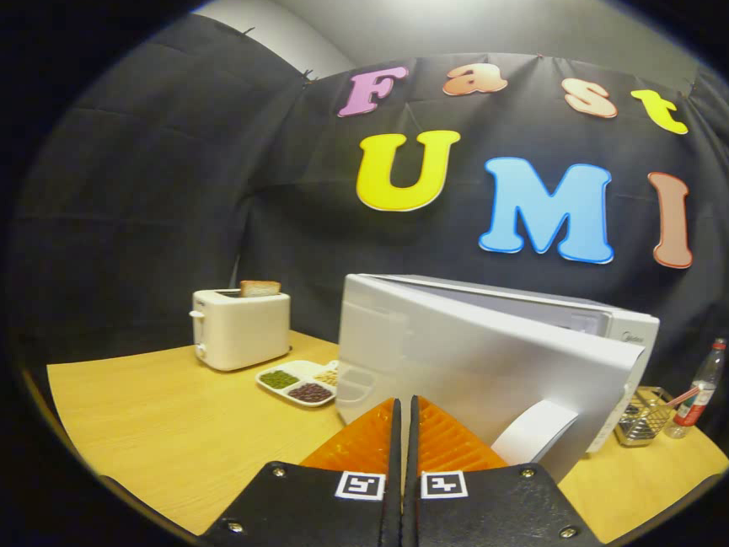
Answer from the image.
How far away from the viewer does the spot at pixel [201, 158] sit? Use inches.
29.7 inches
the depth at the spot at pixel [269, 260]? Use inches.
36.4 inches
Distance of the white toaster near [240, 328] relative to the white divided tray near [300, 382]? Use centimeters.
16.6 centimeters
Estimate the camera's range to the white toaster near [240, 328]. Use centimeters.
49.5 centimeters
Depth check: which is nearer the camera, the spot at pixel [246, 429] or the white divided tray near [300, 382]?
the spot at pixel [246, 429]
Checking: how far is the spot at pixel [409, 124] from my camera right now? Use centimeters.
75.5 centimeters
